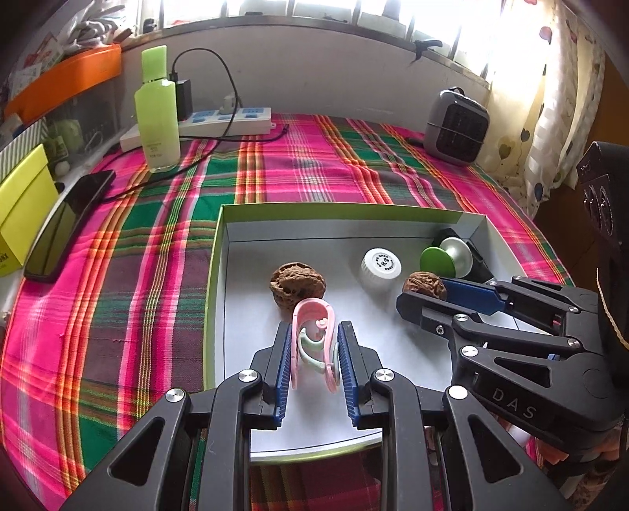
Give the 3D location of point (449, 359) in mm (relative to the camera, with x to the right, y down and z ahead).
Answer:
(90, 62, 136)

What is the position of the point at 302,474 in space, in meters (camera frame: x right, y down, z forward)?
(-0.006, 0.104, 0.089)

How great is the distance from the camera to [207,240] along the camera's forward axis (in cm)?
17.2

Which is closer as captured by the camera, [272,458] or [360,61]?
[272,458]

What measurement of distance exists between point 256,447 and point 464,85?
0.803 metres

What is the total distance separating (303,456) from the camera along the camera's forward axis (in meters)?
0.069

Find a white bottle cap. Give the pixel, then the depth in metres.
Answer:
(381,266), 0.154 metres

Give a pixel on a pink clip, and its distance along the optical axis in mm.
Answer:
(313, 326), 125 mm

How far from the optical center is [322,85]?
42.1cm

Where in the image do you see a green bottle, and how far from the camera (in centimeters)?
(157, 114), 17.9 centimeters

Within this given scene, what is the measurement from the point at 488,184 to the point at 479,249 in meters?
0.250

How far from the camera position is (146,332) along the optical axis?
0.121m

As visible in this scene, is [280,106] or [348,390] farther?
[280,106]

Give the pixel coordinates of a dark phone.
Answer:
(67, 231)

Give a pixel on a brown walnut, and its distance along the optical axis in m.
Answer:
[423, 283], 0.142 m

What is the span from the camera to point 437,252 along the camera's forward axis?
0.533ft

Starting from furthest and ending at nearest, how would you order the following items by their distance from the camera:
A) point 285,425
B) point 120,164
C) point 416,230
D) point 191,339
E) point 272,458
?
1. point 120,164
2. point 416,230
3. point 191,339
4. point 285,425
5. point 272,458

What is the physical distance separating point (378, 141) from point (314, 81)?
227 millimetres

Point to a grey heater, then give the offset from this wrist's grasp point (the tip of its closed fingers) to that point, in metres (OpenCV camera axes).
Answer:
[456,125], offset (0.239, -0.273, 0.175)

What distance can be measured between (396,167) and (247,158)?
7.66 inches

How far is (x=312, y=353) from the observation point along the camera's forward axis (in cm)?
11.8

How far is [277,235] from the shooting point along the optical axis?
6.91 inches

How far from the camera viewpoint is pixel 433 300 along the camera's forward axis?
0.123 metres
